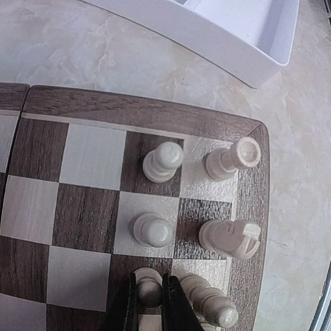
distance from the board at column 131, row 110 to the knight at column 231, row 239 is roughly 3.1 inches
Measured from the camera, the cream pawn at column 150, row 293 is 3.3 inches away.
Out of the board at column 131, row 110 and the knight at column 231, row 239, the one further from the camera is the board.
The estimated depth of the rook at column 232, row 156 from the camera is 4.1 inches.
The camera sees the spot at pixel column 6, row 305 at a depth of 3.5 inches.
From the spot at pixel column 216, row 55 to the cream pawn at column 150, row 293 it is 6.2 inches.
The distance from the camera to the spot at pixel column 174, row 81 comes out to 6.4 inches.
